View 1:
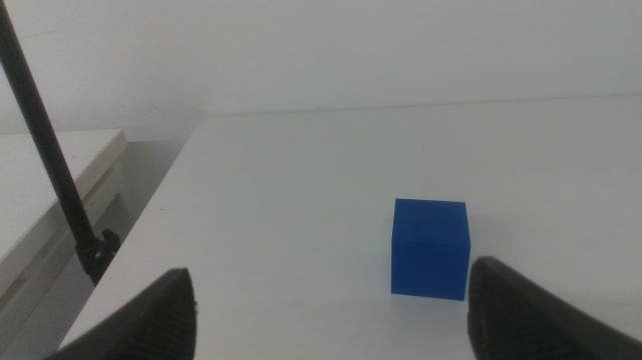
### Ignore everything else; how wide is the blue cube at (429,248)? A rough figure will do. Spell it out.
Five centimetres.

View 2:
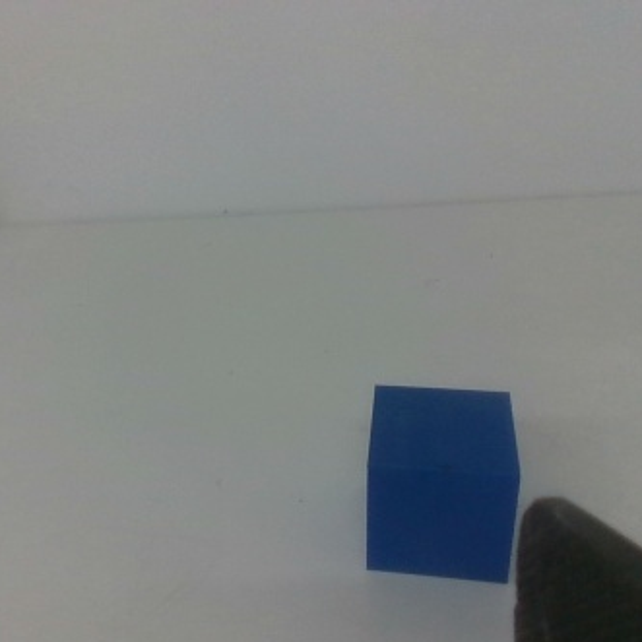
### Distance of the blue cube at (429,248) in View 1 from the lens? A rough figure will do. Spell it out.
Thirty centimetres.

